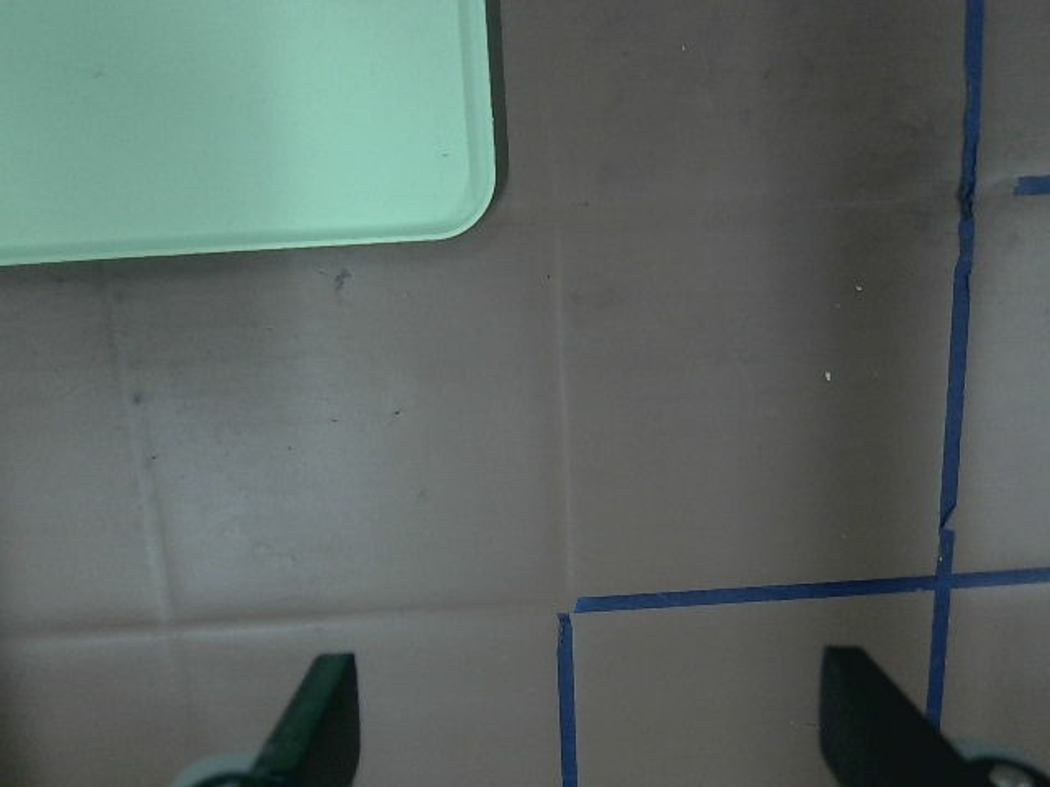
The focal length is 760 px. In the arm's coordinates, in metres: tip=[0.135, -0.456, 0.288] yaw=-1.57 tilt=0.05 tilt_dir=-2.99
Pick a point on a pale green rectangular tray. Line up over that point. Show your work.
Pale green rectangular tray: pixel (232, 115)
Where the gripper would land: (546, 421)
Offset right in the image ≈ -0.167 m
Offset up in the image ≈ 0.174 m
Image right, in the arm's axes = (cos(yaw), sin(yaw)) = (cos(-1.57), sin(-1.57)) = (0.001, -1.000)
Image up, in the arm's axes = (-sin(yaw), cos(yaw)) = (1.000, 0.001)
Move = offset right × image right + offset up × image up = -0.167 × (0.001, -1.000) + 0.174 × (1.000, 0.001) = (0.174, 0.167) m
Target = tip + move = (0.135, -0.456) + (0.174, 0.167) = (0.309, -0.289) m
Distance to move = √(0.174² + 0.167²) = 0.241 m
Already lined up (within 0.02 m)? 0.241 ≥ 0.02, so no
